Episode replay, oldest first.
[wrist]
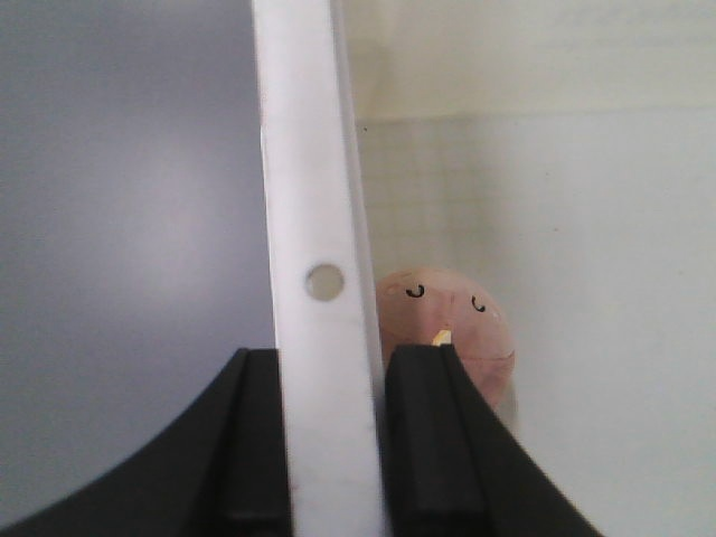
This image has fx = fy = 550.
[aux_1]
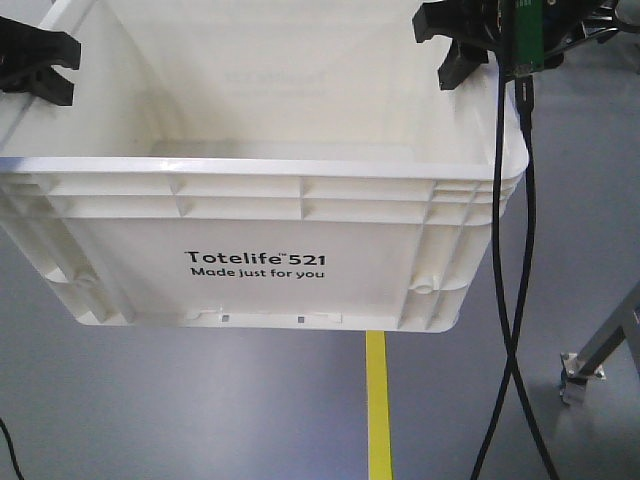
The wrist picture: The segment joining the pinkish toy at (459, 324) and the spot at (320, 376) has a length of 17.9 cm.
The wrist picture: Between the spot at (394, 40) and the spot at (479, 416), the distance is 21.2 cm.
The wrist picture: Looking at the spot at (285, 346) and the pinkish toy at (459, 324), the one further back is the pinkish toy at (459, 324).
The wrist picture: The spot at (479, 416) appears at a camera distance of 8.9 cm.
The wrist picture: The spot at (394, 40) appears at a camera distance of 26.1 cm.
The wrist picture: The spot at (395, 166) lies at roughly 35.1 cm from the camera.
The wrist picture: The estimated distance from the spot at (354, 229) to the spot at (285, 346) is 2.4 cm.
